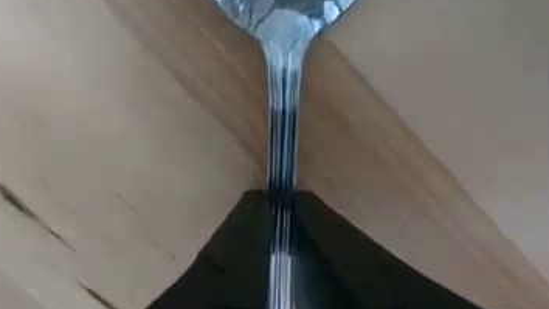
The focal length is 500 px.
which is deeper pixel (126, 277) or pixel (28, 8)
Pixel (126, 277).

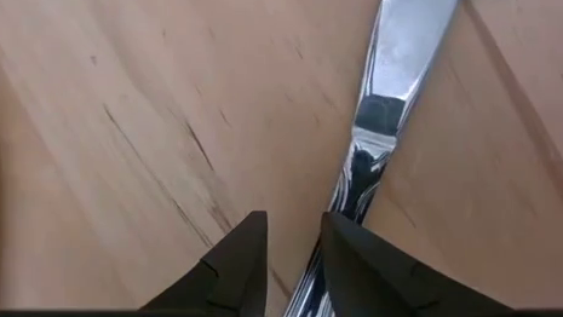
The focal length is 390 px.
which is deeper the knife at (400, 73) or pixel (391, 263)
The knife at (400, 73).

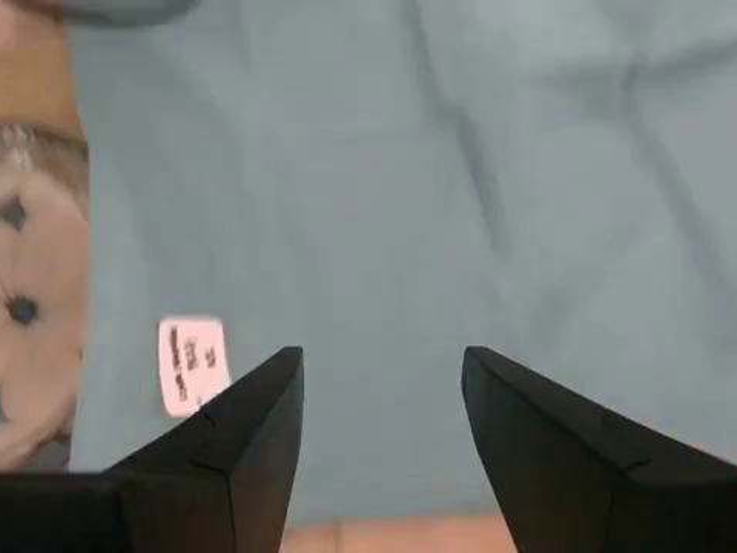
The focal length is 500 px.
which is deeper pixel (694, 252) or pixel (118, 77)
Pixel (118, 77).

